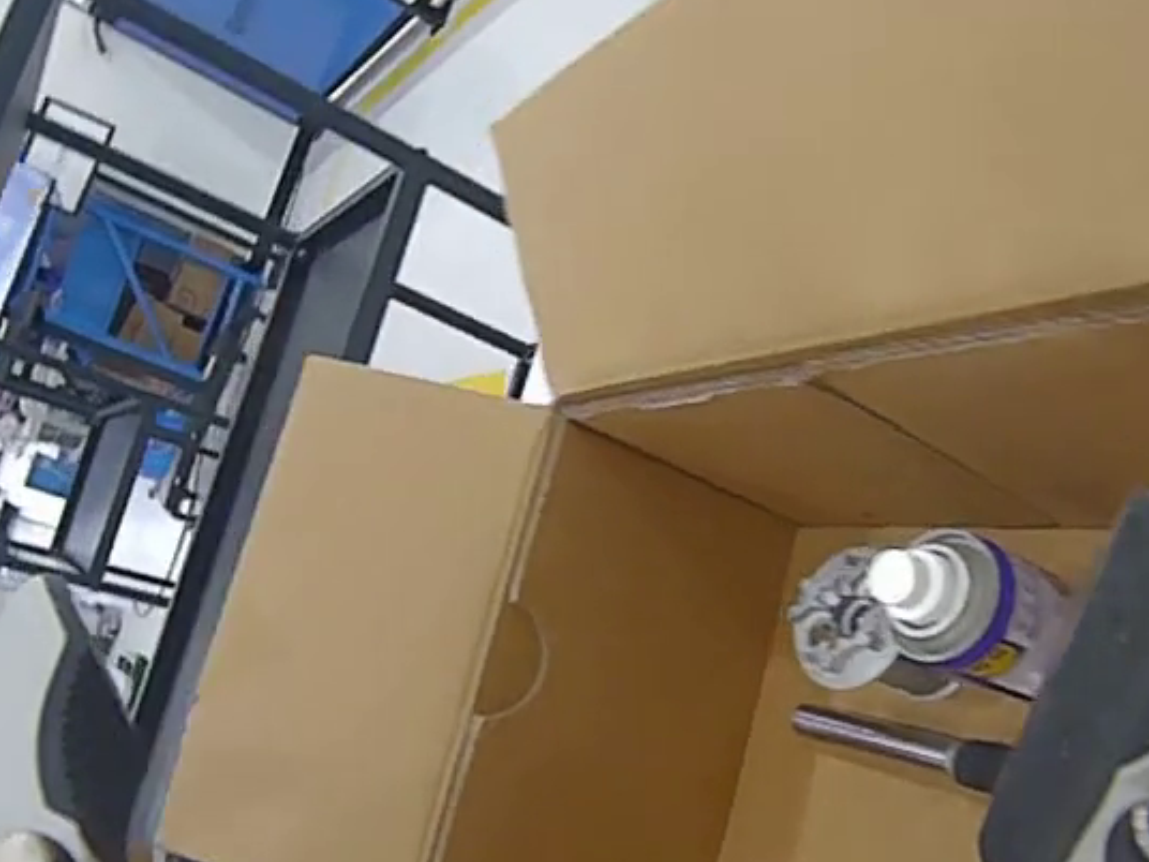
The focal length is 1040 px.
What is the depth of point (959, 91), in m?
0.251
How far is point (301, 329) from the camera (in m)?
1.038
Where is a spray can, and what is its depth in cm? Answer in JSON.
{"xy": [963, 607], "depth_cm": 33.3}
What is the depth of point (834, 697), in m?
0.471
